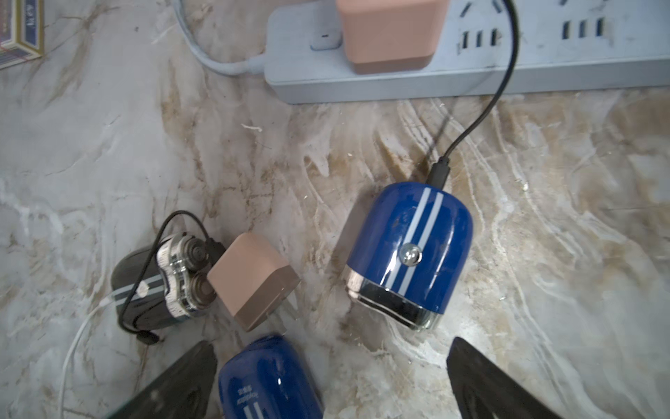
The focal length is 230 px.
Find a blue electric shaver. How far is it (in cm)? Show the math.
Location: (408, 256)
Edge pixels: (383, 313), (439, 189)
Size in the image = √((439 - 383)² + (313 - 189)²) = 136 px
Actual size ≈ 6.4 cm
Depth = focal length × actual size / size in the image = 230 × 6.4 / 136 = 10.8 cm
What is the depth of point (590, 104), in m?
0.126
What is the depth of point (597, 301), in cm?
12.5
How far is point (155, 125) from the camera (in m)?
0.192
